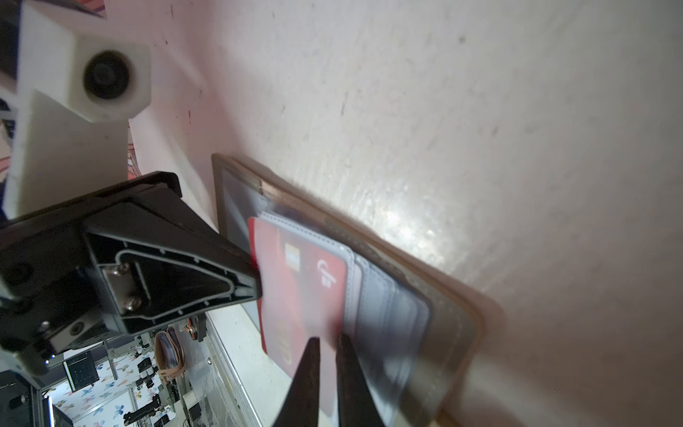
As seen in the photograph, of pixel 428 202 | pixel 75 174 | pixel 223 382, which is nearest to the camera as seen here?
pixel 428 202

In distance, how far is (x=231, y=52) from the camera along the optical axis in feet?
0.377

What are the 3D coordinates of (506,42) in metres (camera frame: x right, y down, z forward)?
(0.034, -0.030, 0.045)

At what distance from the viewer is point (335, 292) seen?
88mm

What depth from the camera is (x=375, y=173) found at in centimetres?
7.3

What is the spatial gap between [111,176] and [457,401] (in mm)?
188

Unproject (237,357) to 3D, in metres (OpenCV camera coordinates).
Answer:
(-0.097, 0.144, 0.253)

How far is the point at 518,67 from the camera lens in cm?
4.5

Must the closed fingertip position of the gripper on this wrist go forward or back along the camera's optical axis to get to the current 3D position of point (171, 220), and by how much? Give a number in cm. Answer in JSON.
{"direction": "forward", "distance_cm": 2.8}

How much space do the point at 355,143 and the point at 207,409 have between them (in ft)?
2.232

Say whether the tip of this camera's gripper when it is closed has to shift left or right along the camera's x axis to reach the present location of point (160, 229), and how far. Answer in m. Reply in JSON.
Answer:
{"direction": "left", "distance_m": 0.080}

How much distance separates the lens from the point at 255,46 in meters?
0.099

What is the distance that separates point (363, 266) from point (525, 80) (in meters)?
0.058

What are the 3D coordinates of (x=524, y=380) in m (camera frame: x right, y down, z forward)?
(0.048, 0.038, 0.058)

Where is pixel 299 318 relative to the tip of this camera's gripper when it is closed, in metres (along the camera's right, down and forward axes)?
(-0.012, -0.006, 0.013)

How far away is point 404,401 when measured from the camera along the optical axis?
0.079 metres

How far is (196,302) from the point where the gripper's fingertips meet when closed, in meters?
0.076

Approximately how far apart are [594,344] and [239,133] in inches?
5.72

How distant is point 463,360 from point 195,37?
0.193 metres

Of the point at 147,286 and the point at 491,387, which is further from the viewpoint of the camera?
the point at 147,286

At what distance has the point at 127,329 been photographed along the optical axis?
0.125 m

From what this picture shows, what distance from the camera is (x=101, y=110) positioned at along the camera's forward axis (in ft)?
0.320

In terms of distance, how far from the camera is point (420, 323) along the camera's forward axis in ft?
0.230

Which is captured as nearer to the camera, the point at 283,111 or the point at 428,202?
the point at 428,202

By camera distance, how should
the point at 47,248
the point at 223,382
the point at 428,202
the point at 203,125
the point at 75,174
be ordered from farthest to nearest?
the point at 223,382, the point at 203,125, the point at 75,174, the point at 47,248, the point at 428,202

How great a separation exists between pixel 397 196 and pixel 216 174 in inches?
4.98

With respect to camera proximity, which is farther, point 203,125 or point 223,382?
point 223,382
